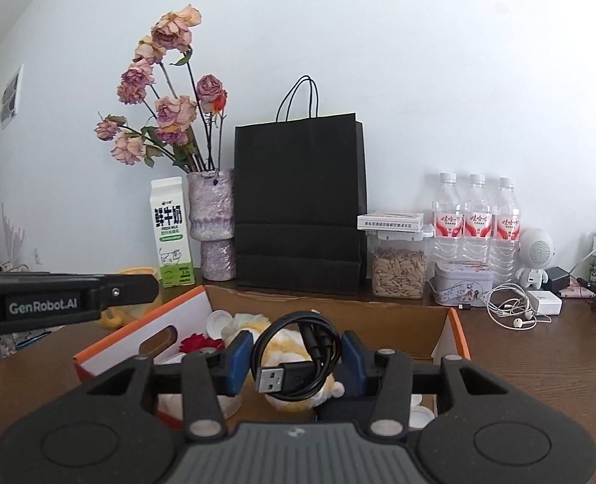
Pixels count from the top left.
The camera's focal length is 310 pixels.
pixel 242,406 depth from viewpoint: 10.1 inches
distance from camera to pixel 371,96: 22.9 inches
depth to pixel 421,64: 20.8 inches
foreground pick, pixel 365,371 vs pixel 207,241: pixel 365,371
dist pixel 250,123 to pixel 249,241: 11.2 inches
estimated depth of pixel 249,241: 24.2 inches
